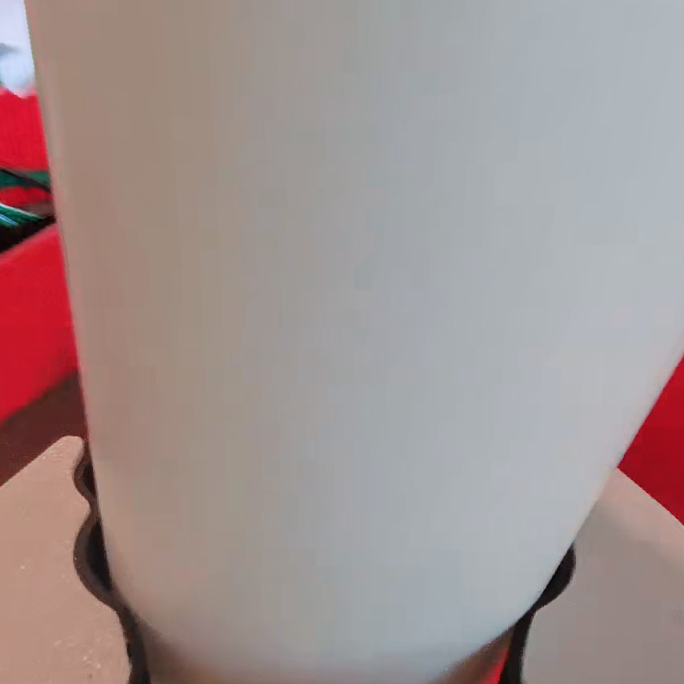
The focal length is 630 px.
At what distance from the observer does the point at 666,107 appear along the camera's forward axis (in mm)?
46

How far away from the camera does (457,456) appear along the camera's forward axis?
57 mm

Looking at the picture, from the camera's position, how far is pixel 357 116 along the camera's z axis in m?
0.045

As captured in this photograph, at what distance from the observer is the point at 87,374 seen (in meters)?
0.070

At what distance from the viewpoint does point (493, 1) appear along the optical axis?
4.2cm

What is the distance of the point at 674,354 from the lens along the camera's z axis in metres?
0.064

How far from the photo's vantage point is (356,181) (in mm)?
47
